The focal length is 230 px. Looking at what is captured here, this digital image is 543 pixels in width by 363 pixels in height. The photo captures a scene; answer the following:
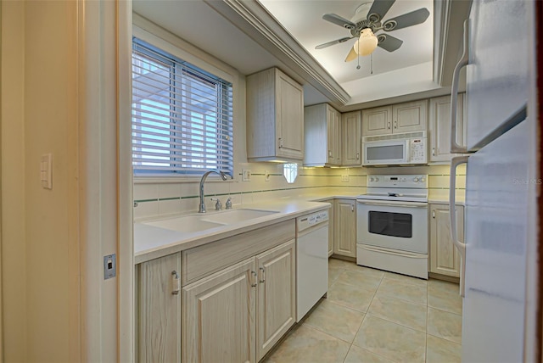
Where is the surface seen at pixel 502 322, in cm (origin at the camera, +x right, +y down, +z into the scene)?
(36, 22, 36)

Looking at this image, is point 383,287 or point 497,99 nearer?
point 497,99

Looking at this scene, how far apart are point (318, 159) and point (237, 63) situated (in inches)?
64.6

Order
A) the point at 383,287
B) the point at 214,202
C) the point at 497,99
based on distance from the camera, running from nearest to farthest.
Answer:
the point at 497,99 < the point at 214,202 < the point at 383,287

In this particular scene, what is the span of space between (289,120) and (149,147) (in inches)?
51.5

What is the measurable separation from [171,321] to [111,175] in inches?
24.8

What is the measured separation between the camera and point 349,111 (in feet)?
11.4

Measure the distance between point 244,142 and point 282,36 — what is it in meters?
0.93

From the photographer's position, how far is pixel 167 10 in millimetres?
1350

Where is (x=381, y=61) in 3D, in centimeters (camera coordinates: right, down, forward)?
(129, -141, 272)

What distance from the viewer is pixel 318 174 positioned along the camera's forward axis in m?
3.72

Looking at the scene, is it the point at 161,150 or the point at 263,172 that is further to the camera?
the point at 263,172

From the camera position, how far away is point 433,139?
2.89 metres

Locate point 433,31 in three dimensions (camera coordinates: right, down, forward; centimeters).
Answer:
(132, -122, 188)

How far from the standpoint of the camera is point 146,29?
1.44 m

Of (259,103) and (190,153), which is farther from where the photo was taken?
(259,103)

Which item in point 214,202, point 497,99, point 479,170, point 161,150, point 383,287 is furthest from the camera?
point 383,287

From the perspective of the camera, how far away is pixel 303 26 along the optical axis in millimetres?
2127

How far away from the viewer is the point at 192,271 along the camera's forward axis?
3.22ft

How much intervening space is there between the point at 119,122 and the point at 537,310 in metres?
0.83

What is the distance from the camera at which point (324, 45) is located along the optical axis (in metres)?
2.08

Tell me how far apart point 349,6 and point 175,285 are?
7.54ft

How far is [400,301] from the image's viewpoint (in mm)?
2180
